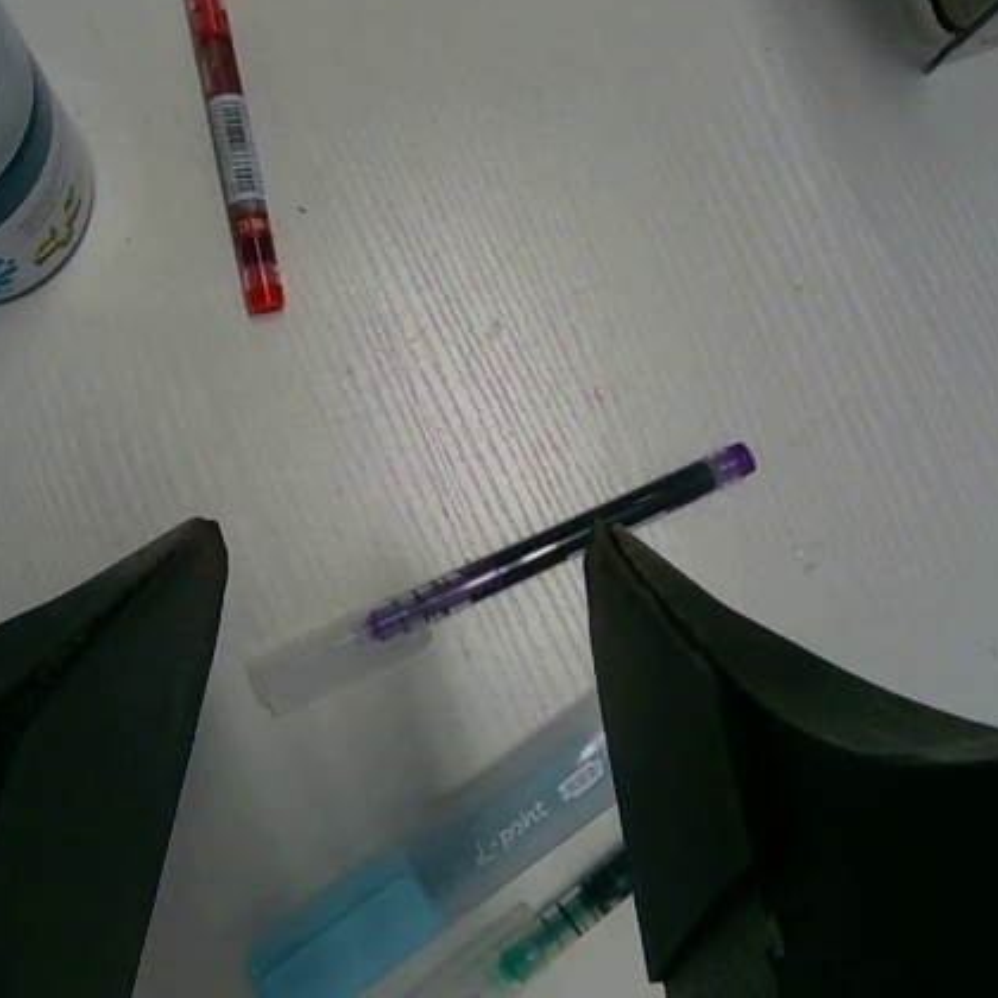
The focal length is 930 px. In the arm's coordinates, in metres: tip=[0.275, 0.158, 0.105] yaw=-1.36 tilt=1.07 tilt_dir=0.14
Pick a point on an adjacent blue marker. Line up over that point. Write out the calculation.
Adjacent blue marker: at (443, 868)
Where the gripper would land: (373, 569)
Error right in the picture ≈ 0.017 m
Error up in the picture ≈ -0.071 m
Picture right, in the arm's axes = (cos(yaw), sin(yaw)) = (cos(-1.36), sin(-1.36)) = (0.209, -0.978)
Picture up, in the arm's axes = (-sin(yaw), cos(yaw)) = (0.978, 0.209)
Move = error right × picture right + error up × picture up = 0.017 × (0.209, -0.978) + (-0.071) × (0.978, 0.209) = (-0.066, -0.031) m
Target = tip + move = (0.275, 0.158) + (-0.066, -0.031) = (0.209, 0.127) m
Length of the move = √((-0.066)² + (-0.031)²) = 0.073 m
Lined up to begin with (within 0.02 m)? 0.073 ≥ 0.02, so no
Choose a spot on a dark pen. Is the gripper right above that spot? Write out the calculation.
Dark pen: at (538, 550)
Where the gripper would land: (373, 569)
Error right in the picture ≈ 0.042 m
Error up in the picture ≈ 0.005 m
Picture right, in the arm's axes = (cos(yaw), sin(yaw)) = (cos(-1.36), sin(-1.36)) = (0.209, -0.978)
Picture up, in the arm's axes = (-sin(yaw), cos(yaw)) = (0.978, 0.209)
Move = error right × picture right + error up × picture up = 0.042 × (0.209, -0.978) + 0.005 × (0.978, 0.209) = (0.014, -0.040) m
Target = tip + move = (0.275, 0.158) + (0.014, -0.040) = (0.289, 0.118) m
Length of the move = √(0.014² + (-0.040)²) = 0.042 m
Lined up (within 0.02 m)? 0.042 ≥ 0.02, so no
